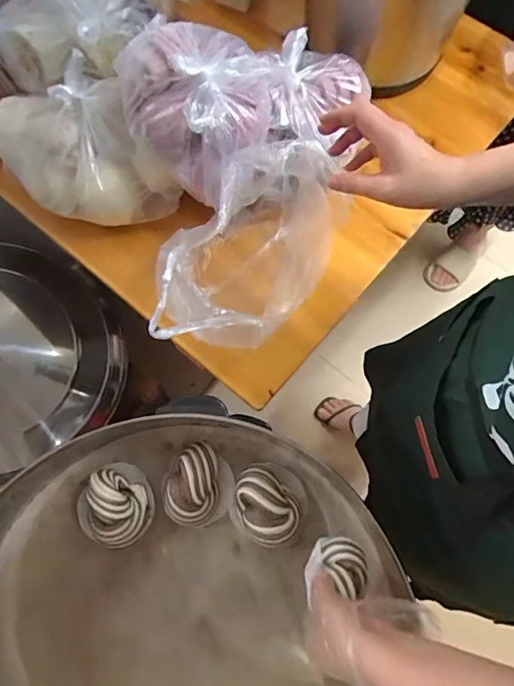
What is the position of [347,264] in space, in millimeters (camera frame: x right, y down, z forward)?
(129, -113, 678)

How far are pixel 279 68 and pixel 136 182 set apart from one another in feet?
0.729

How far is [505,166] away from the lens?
409mm

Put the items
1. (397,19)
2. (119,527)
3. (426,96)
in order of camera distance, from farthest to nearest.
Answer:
(426,96) → (397,19) → (119,527)

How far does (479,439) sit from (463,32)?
30.02 inches

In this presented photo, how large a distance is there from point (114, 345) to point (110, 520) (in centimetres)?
62.4

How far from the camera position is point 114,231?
2.151ft

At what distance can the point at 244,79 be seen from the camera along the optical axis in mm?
536

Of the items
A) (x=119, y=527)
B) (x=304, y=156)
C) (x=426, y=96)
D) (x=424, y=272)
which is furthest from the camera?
(x=424, y=272)

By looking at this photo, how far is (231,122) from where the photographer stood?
0.537 meters

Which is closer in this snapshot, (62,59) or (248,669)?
(248,669)

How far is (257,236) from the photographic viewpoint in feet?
2.251

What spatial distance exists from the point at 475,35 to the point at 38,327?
1.002 metres

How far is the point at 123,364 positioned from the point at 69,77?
65.5 centimetres

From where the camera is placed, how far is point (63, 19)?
1.837 feet

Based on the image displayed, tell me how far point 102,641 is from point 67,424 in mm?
560

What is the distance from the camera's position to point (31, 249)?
3.174 ft

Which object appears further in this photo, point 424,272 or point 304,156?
point 424,272

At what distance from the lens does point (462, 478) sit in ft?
1.396

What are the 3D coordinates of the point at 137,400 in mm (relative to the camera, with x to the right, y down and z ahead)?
(-269, 130, 1069)

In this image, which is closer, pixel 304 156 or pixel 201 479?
pixel 304 156

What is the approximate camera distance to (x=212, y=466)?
0.601m

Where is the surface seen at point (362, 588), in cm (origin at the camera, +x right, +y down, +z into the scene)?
(11.8, 27.4, 53.0)
